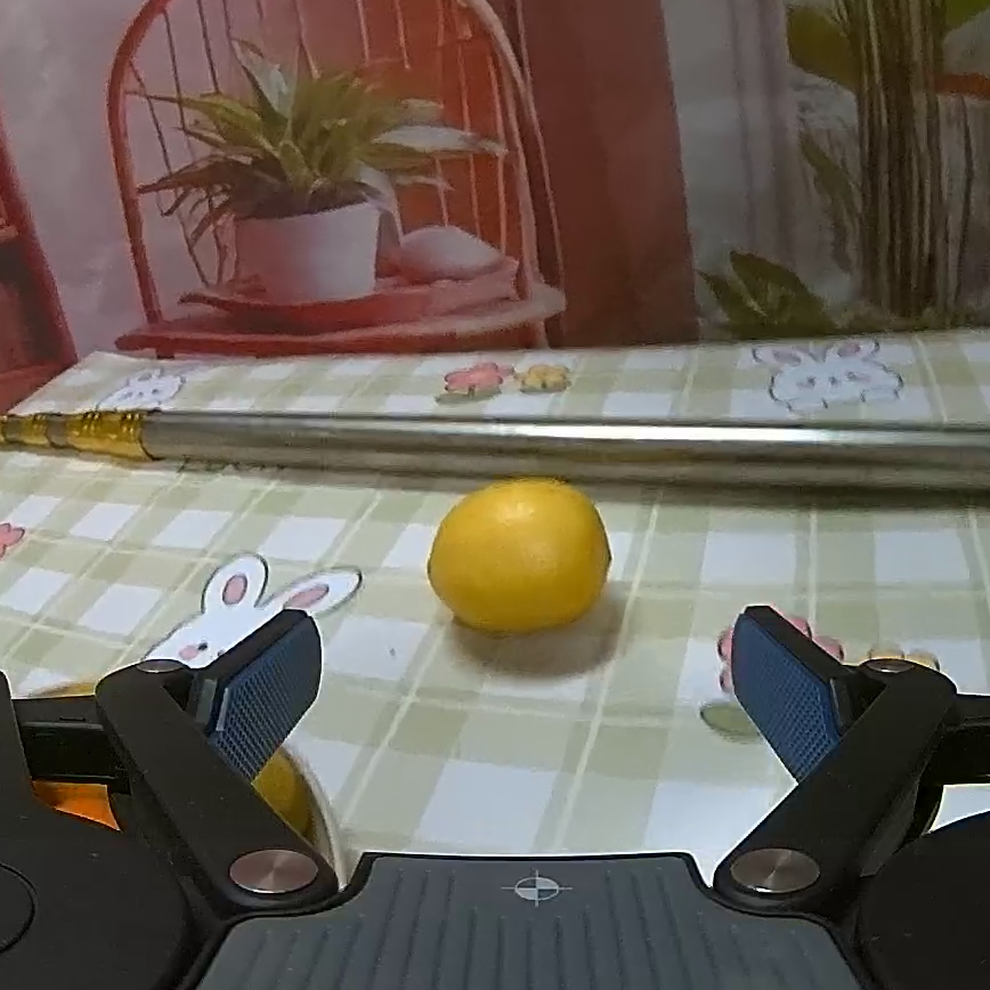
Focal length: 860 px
gripper aperture needed for the lemon? (in millimeters) A rough figure will do. Number only. 64
which one is more distant the lemon or the pole pole
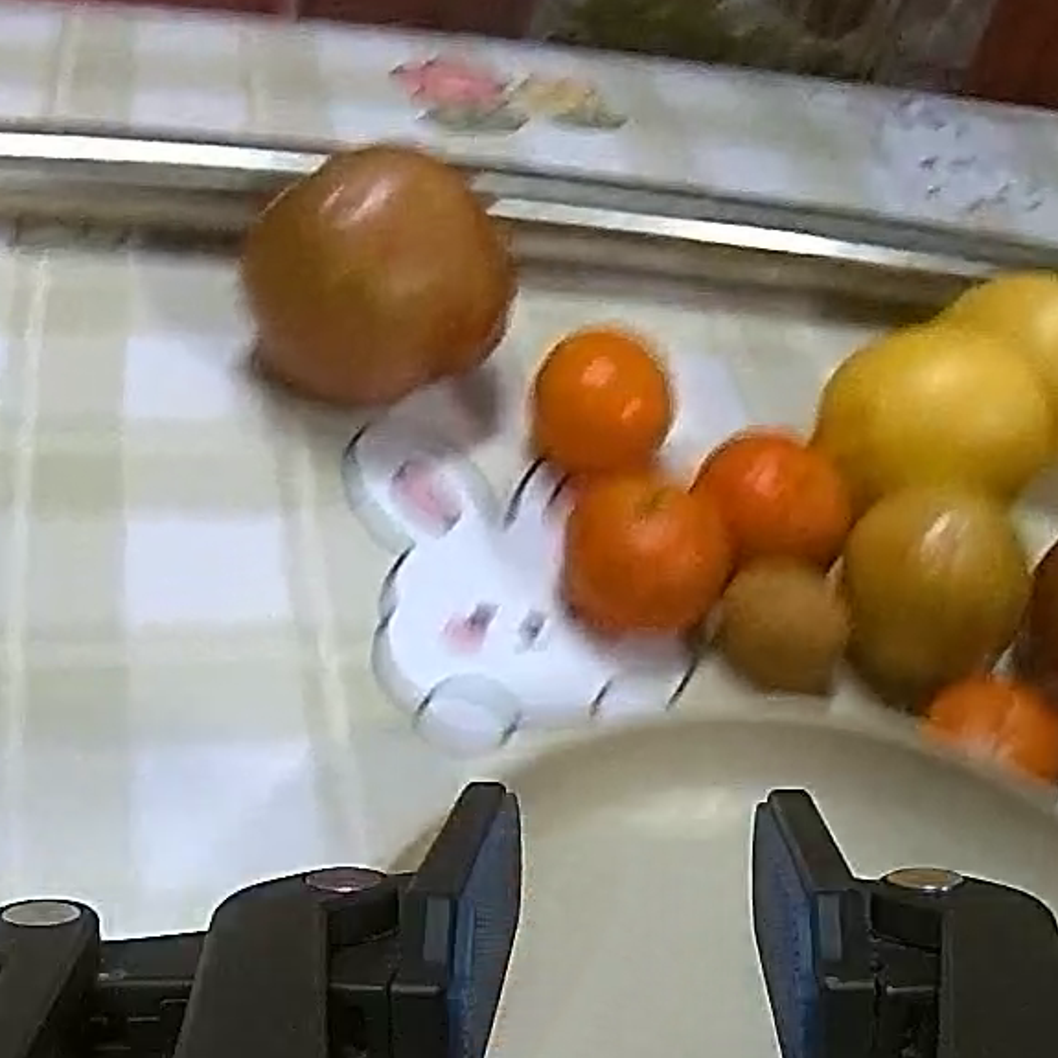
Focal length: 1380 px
gripper aperture needed for the large brown round fruit? (in millimeters) A rough figure will do. Number only. 61
which one is more distant the large brown round fruit or the cream plate large brown round fruit
